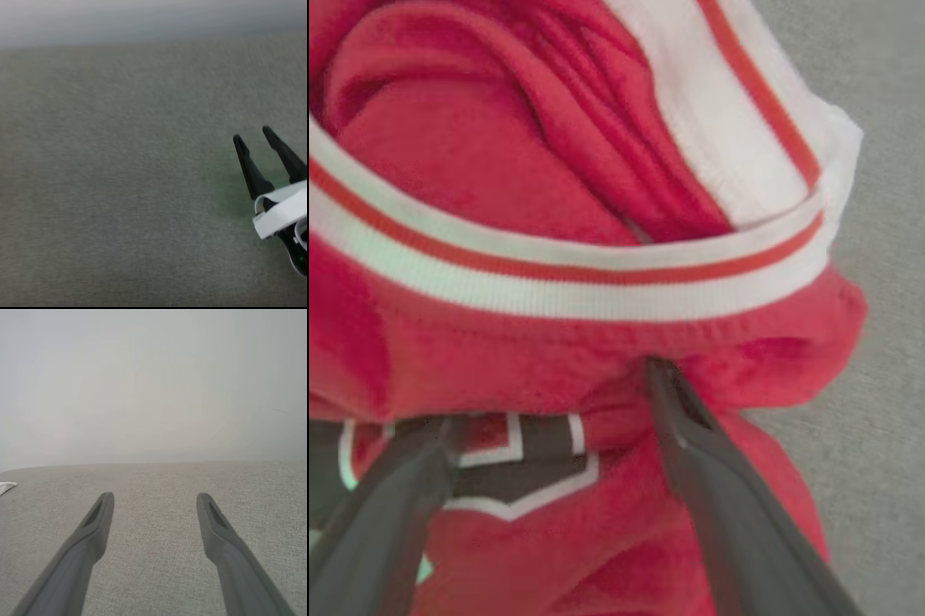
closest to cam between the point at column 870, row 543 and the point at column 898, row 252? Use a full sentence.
Comparing the point at column 870, row 543 and the point at column 898, row 252, the smaller distance from the camera belongs to the point at column 870, row 543.

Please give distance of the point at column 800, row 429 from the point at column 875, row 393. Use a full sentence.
The 3D distance between the point at column 800, row 429 and the point at column 875, row 393 comes to 3.7cm.

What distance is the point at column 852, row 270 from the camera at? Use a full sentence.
The distance between the lens and the point at column 852, row 270 is 18.5cm.

